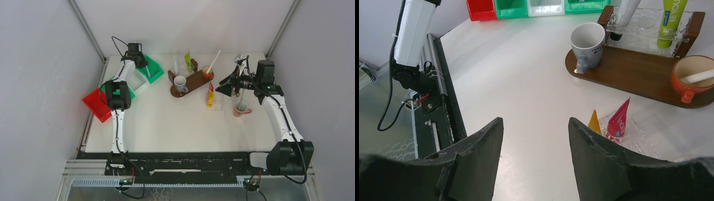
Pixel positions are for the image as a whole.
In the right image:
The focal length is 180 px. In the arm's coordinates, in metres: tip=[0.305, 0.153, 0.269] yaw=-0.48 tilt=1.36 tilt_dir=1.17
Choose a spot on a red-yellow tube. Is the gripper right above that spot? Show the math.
Red-yellow tube: at (618, 119)
Going straight down, the gripper lands at: (579, 161)
Offset right in the picture ≈ 0.076 m
Offset up in the picture ≈ 0.038 m
Picture right, in the arm's axes = (cos(yaw), sin(yaw)) = (cos(-0.48), sin(-0.48)) = (0.887, -0.462)
Picture up, in the arm's axes = (-sin(yaw), cos(yaw)) = (0.462, 0.887)
Move = offset right · picture right + offset up · picture up = 0.076 · (0.887, -0.462) + 0.038 · (0.462, 0.887) = (0.085, -0.001) m
New position = tip + move = (0.305, 0.153) + (0.085, -0.001) = (0.390, 0.152) m
Distance to move = √(0.085² + (-0.001)²) = 0.085 m
Lined up (within 0.02 m)? 0.085 ≥ 0.02, so no
